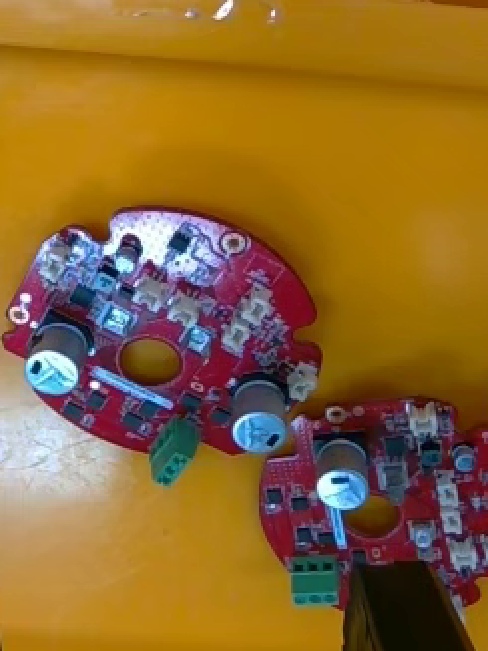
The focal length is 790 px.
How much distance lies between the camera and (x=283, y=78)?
0.691ft

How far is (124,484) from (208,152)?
0.120 meters

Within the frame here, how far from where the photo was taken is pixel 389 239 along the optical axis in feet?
0.777

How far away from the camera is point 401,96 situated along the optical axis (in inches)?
8.51

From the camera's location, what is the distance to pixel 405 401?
257 mm

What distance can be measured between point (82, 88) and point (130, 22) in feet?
0.217

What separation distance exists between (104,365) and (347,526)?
102 millimetres

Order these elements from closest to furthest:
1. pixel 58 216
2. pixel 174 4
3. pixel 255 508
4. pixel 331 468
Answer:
pixel 174 4 → pixel 58 216 → pixel 331 468 → pixel 255 508

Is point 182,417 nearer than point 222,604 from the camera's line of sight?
Yes

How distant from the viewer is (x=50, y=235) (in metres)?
0.227

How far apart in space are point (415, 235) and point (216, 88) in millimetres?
75

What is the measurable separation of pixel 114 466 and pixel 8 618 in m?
0.079

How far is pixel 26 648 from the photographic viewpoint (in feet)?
0.997

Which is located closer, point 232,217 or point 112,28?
point 112,28

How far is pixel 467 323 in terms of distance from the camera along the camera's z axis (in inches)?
9.95

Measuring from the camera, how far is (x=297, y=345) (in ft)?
0.794

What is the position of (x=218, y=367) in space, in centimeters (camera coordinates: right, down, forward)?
(-0.8, 1.2, 24.5)

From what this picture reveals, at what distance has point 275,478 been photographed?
0.888 feet

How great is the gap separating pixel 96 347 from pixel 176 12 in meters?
0.122

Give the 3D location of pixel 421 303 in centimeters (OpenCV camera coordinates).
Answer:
(5.4, -0.7, 24.8)

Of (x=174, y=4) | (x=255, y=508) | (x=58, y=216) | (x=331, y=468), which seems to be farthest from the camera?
(x=255, y=508)

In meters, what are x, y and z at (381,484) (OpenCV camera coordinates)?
(0.044, 0.050, 0.266)

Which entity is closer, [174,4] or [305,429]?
[174,4]
